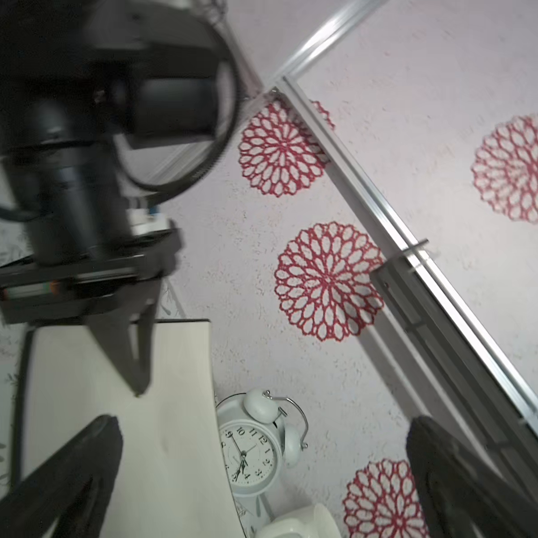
Which side of the white mug is its near side to the gripper, right or left, as the camera sees it? left
If the gripper slid straight sideways into the white mug, which side of the white mug, as the camera sees it, would not take the hit, left or right? right
